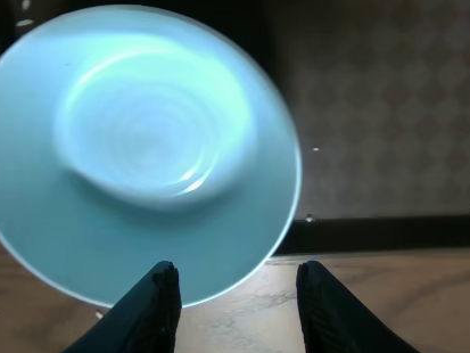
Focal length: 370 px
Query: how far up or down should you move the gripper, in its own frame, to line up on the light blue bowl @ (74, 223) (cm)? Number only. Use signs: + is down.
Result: 3.2
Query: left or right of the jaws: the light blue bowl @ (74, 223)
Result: left
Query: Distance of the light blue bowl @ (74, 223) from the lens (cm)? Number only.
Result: 16.8
